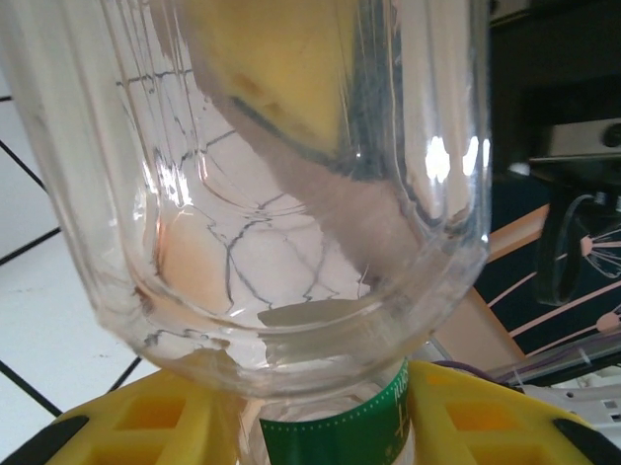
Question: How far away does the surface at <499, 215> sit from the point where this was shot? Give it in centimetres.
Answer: about 57.0 cm

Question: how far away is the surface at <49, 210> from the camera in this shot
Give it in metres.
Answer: about 0.267 m

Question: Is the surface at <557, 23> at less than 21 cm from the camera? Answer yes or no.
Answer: yes

